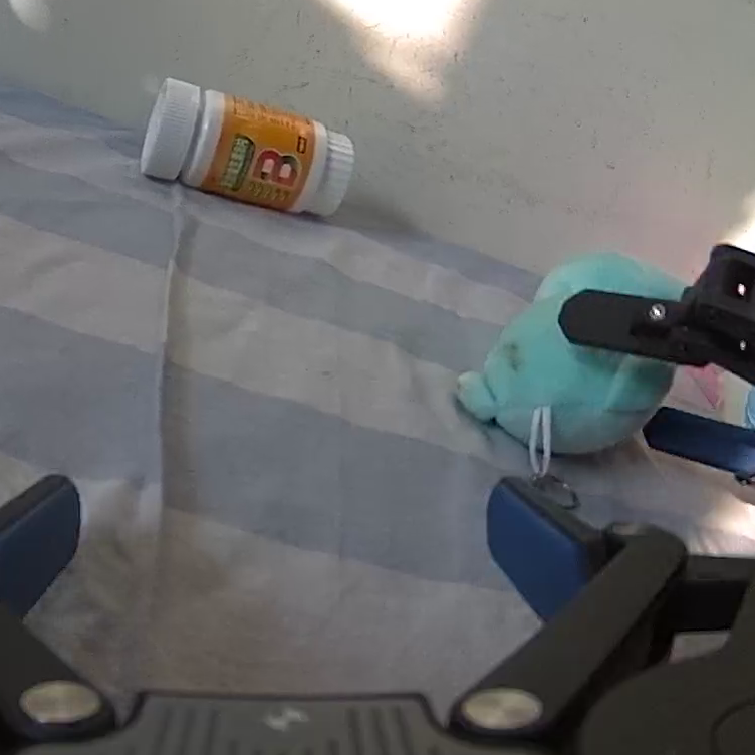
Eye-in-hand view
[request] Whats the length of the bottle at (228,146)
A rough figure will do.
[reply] Somewhere around 11 cm.
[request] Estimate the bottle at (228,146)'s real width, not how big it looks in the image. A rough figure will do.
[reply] Roughly 5 cm.
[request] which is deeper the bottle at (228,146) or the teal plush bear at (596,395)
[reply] The farther one is the bottle.
